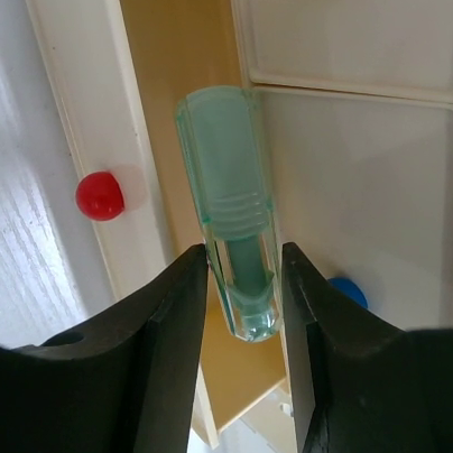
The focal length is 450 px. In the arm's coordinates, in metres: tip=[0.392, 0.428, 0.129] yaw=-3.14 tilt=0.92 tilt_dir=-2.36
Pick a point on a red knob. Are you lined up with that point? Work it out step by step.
Red knob: pixel (99, 197)
Where the gripper would land if it went straight down: (244, 252)
Gap right in the image ≈ -0.025 m
Gap up in the image ≈ 0.013 m
Image right, in the arm's axes = (cos(yaw), sin(yaw)) = (cos(-3.14), sin(-3.14)) = (-1.000, -0.002)
Image up, in the arm's axes = (-sin(yaw), cos(yaw)) = (0.002, -1.000)
Move = gap right · image right + gap up · image up = -0.025 · (-1.000, -0.002) + 0.013 · (0.002, -1.000) = (0.025, -0.013) m
New position = tip + move = (0.392, 0.428) + (0.025, -0.013) = (0.417, 0.415) m
Length of the move = √(0.025² + (-0.013)²) = 0.028 m
Lined up (within 0.02 m)? 0.028 ≥ 0.02, so no
